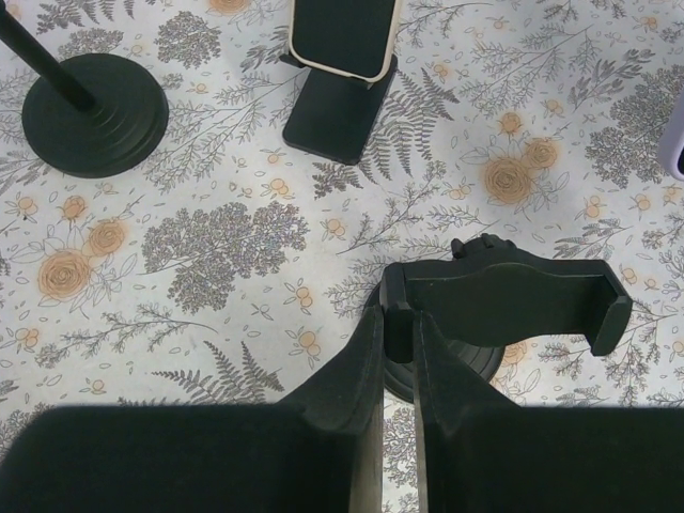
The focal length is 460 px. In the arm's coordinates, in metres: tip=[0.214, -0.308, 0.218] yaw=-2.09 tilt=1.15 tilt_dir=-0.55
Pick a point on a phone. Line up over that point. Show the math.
Phone: pixel (342, 32)
Spot straight below the gripper: (402, 319)
Offset right in the picture ~ -0.036 m
Offset up in the picture ~ 0.219 m
Picture right, in the arm's axes = (cos(yaw), sin(yaw)) = (cos(-2.09), sin(-2.09)) = (-0.496, -0.868)
Picture up, in the arm's axes = (-sin(yaw), cos(yaw)) = (0.868, -0.496)
Move = offset right * picture right + offset up * picture up = -0.036 * (-0.496, -0.868) + 0.219 * (0.868, -0.496) = (0.208, -0.077) m
Goal = tip + move = (0.214, -0.308) + (0.208, -0.077) = (0.422, -0.385) m
Length of the move = sqrt(0.208**2 + (-0.077)**2) = 0.222 m
Lined up to begin with (within 0.02 m)? 0.222 >= 0.02, so no
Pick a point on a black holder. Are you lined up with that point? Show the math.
Black holder: pixel (94, 104)
Spot straight below the gripper: (402, 319)
Offset right in the picture ~ -0.242 m
Offset up in the picture ~ 0.202 m
Picture right, in the arm's axes = (cos(yaw), sin(yaw)) = (cos(-2.09), sin(-2.09)) = (-0.496, -0.868)
Picture up, in the arm's axes = (-sin(yaw), cos(yaw)) = (0.868, -0.496)
Move = offset right * picture right + offset up * picture up = -0.242 * (-0.496, -0.868) + 0.202 * (0.868, -0.496) = (0.295, 0.110) m
Goal = tip + move = (0.214, -0.308) + (0.295, 0.110) = (0.509, -0.198) m
Length of the move = sqrt(0.295**2 + 0.110**2) = 0.315 m
Lined up (within 0.02 m)? 0.315 >= 0.02, so no
